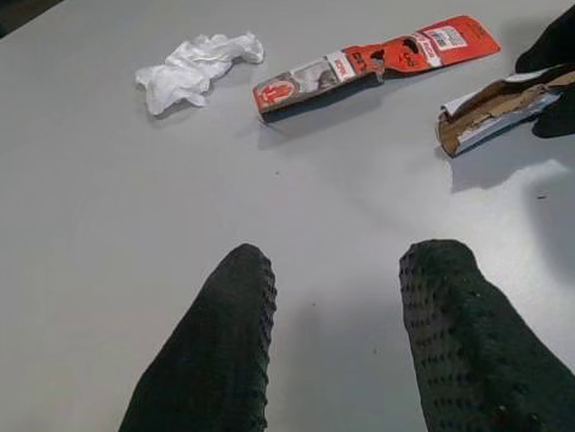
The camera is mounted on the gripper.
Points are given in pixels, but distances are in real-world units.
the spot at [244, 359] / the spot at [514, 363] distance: 3.5 centimeters.
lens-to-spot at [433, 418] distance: 8.0 centimeters.
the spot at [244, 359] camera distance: 6.6 centimeters.
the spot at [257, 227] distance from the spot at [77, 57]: 32.4 centimeters.
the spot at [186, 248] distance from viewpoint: 27.3 centimeters.
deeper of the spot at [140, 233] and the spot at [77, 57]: The spot at [77, 57].
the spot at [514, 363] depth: 6.1 centimeters.
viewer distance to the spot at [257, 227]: 27.0 centimeters.
